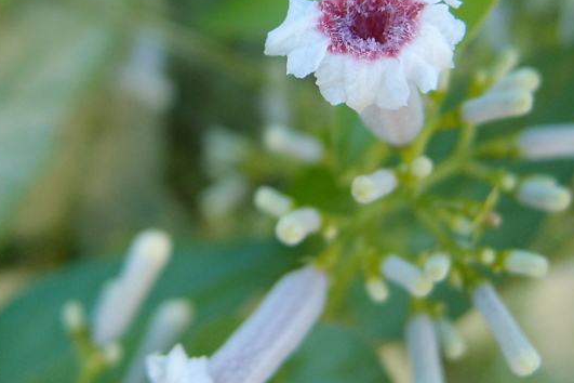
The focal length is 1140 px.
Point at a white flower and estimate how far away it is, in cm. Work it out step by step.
Position in the image: (369, 36)
Opposite edges: (265, 42), (462, 34)
Size in the image = sqrt((462 - 265)^2 + (42 - 34)^2) = 197 px
Real size: about 1.0 cm
Depth = focal length * real size / size in the image = 1140 * 1.0 / 197 = 5.8 cm
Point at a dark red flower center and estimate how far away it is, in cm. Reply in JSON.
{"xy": [370, 18], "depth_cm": 6.1}
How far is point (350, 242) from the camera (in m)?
0.075
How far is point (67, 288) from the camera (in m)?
0.095
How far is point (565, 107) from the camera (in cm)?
8.4
